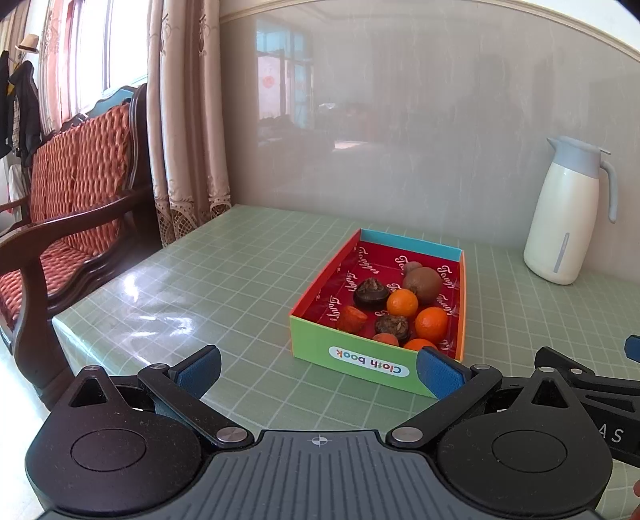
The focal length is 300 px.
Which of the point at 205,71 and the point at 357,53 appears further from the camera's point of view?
the point at 205,71

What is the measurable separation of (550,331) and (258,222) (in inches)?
22.69

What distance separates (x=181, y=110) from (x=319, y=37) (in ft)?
1.174

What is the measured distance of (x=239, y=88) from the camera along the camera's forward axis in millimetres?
618

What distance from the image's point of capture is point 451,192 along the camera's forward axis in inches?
21.83

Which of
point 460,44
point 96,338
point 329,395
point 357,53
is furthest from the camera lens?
point 357,53

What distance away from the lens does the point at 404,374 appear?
251 mm

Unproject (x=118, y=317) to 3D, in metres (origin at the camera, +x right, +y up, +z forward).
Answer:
(-0.277, -0.055, 0.340)

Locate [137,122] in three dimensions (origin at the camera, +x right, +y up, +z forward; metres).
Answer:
(-0.507, 0.431, 0.634)

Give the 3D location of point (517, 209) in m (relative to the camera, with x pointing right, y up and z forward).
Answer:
(0.403, 0.140, 0.506)

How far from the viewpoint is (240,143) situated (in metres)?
0.692

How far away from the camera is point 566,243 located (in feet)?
1.246

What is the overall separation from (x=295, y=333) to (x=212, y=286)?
19.0 cm

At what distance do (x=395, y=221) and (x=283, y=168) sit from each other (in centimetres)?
29.2

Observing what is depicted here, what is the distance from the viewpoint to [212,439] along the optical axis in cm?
5.8

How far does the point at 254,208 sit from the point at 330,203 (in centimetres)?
18.5

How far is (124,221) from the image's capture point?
2.407 ft

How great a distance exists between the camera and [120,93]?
680 millimetres

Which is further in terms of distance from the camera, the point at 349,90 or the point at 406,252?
the point at 349,90

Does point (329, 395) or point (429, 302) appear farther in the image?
point (429, 302)

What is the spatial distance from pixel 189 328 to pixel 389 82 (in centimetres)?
56.4

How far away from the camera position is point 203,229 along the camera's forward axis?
1.921 feet

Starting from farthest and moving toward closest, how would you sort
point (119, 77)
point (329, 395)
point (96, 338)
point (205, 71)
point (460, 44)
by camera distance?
point (119, 77) → point (205, 71) → point (460, 44) → point (96, 338) → point (329, 395)
